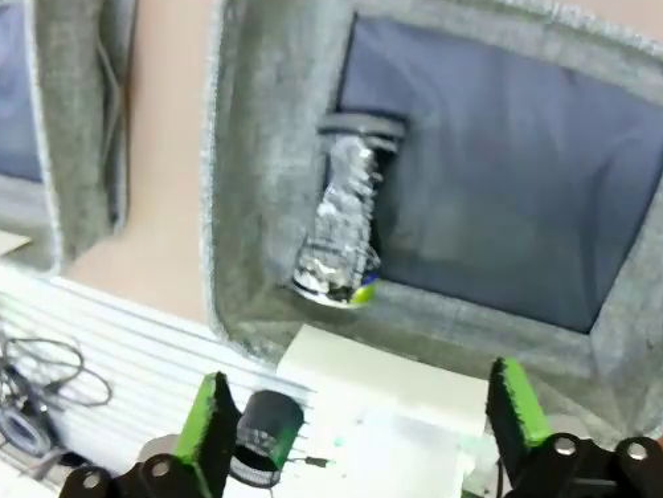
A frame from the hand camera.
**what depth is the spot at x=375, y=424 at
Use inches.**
21.2 inches

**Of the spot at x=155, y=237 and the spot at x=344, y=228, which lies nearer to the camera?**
the spot at x=344, y=228

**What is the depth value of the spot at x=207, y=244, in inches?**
9.6 inches

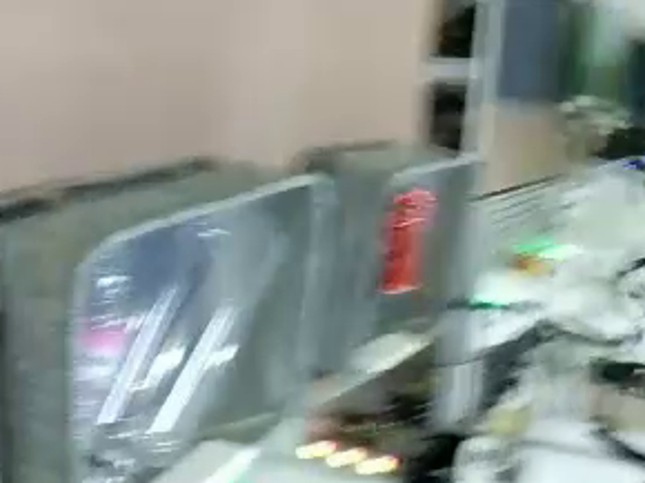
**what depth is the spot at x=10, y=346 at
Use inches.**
17.2 inches

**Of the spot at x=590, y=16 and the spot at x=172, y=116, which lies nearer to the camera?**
the spot at x=172, y=116

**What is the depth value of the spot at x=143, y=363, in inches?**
24.6 inches

